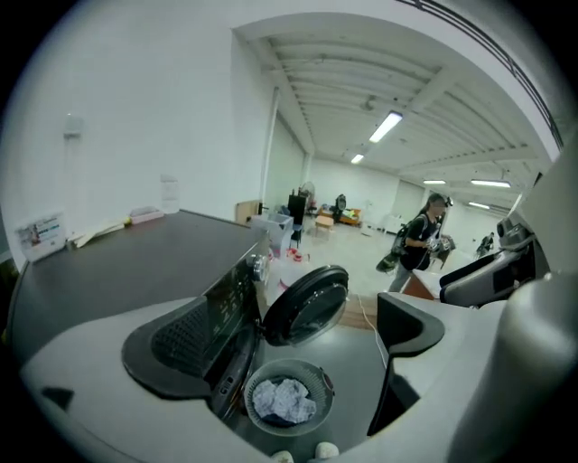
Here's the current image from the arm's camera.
**Question:** How long would a straight line from the surface at (190, 146) to the surface at (381, 159) be?
**Answer:** 5.38m

**Question:** From the camera's viewpoint, is the surface at (190, 146) closer in than the surface at (356, 210)?
**Answer:** yep

**Question:** Give me the range from the camera to the surface at (186, 274).
**Answer:** 0.17m

**Question:** How far from the camera would you say the surface at (233, 175) is?
**Answer:** 1.29m

**Question:** Give me the range from the camera to the surface at (291, 344).
**Answer:** 0.47m

**Question:** Which lies at a shorter distance from the camera: the surface at (351, 215) or the surface at (381, 159)?
**Answer:** the surface at (381, 159)

**Question:** How far is it from the surface at (186, 274) over to the surface at (351, 215)?
**Answer:** 5.97m

